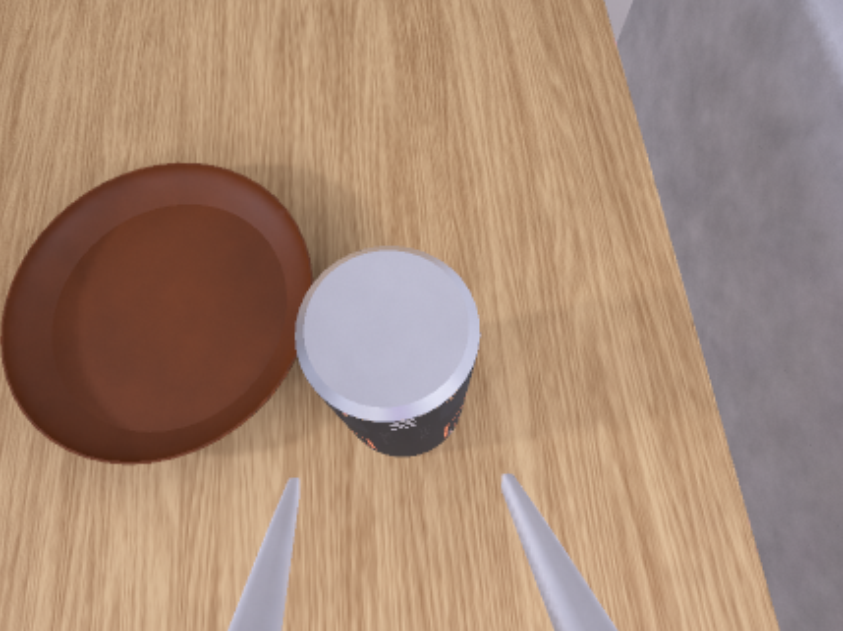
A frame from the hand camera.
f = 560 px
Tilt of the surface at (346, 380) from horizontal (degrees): 0
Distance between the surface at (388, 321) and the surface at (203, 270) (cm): 19
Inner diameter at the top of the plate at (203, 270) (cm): 18
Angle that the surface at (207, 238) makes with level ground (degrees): 0
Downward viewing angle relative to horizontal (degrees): 70
